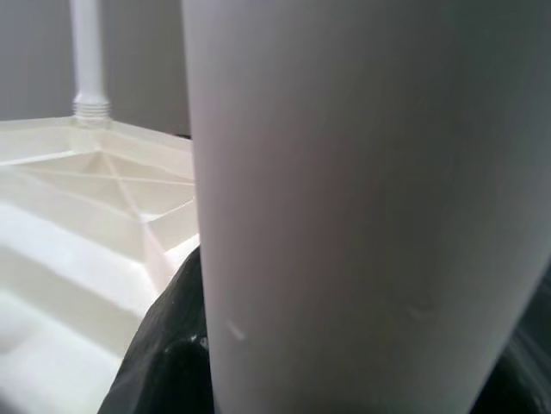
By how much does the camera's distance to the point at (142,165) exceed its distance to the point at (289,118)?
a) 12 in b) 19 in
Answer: a) 12 in
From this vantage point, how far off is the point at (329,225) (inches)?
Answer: 2 in.
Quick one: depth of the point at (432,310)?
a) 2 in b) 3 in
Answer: a) 2 in
